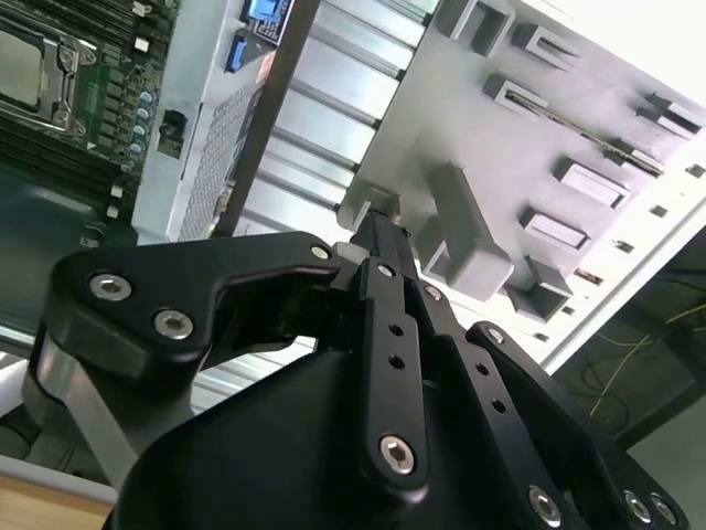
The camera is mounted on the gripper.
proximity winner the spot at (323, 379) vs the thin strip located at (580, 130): The spot at (323, 379)
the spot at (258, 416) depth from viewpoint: 6.9 centimeters
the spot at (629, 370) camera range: 157.6 centimeters
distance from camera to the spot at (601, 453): 9.0 centimeters
